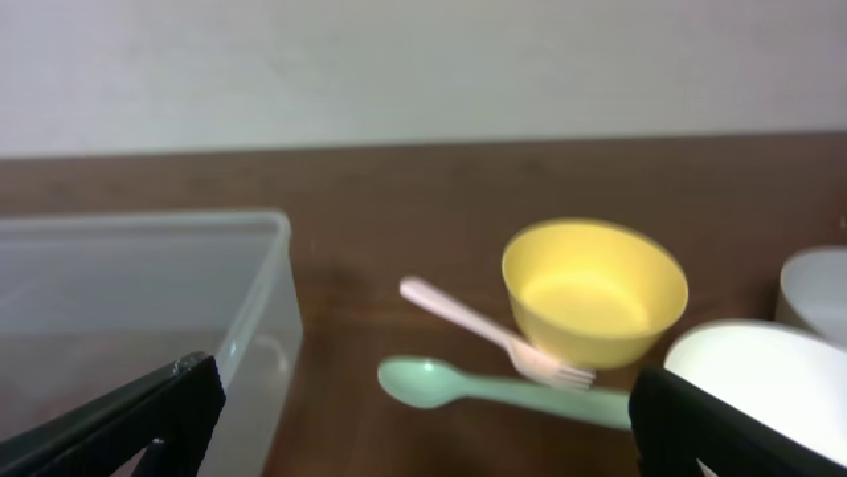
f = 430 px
Question: In the camera's view, shifting the gripper which way, right or left, would widen the sideways gap to the cup?
Answer: left

Question: Would pushing the cup toward the gripper mean moving it leftward in the camera's view?
Answer: yes

Question: If the robot turned its wrist camera as little as possible so that the container at 134,290 ended up dead centre, would it turn right or left?
Answer: left

